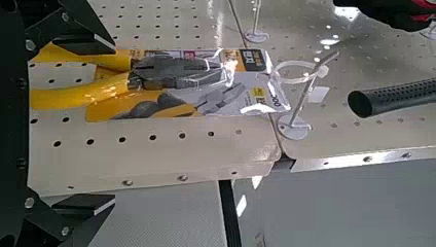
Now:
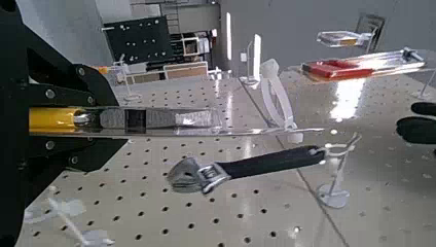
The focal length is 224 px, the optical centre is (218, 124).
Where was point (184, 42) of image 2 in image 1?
out of view
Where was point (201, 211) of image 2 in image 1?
[147, 31]
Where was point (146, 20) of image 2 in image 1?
out of view
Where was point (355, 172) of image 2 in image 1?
[282, 27]
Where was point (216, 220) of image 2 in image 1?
[158, 38]
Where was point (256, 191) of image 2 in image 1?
[196, 27]
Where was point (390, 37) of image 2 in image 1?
out of view
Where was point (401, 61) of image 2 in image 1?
out of view
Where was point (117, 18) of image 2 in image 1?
out of view
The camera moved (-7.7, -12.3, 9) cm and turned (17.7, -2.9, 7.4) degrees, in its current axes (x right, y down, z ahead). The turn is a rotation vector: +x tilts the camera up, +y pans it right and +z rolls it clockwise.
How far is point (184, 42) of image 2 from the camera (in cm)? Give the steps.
Match in image 1: out of view, so can't triangulate
Estimated depth ≈ 585.2 cm
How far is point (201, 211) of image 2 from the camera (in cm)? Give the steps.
Match in image 1: (147, 31)
Lens distortion: small
Without the rotation = (147, 31) rotated by (-17.7, 2.9, -7.4) degrees = (157, 114)
Disparity in y = 114 − 211 = -97 px
Pixels from centre = 114 − 124 = -10 px
Depth = (focal length × move down − pixels from centre × move ahead) ÷ disparity = (224 × (-12.3) − (-10) × 9) ÷ (-97) = (-2755.2 − (-90)) ÷ (-97) = -2665.2 ÷ (-97) = 27.5 cm
